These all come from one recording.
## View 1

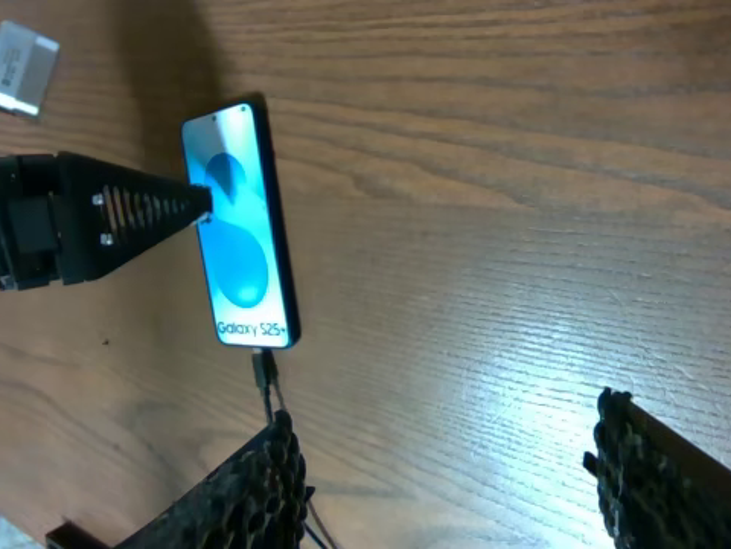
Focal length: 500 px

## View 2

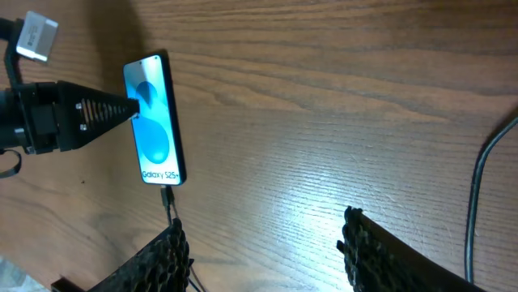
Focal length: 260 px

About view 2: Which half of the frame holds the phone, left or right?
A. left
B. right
A
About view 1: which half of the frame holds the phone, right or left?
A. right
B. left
B
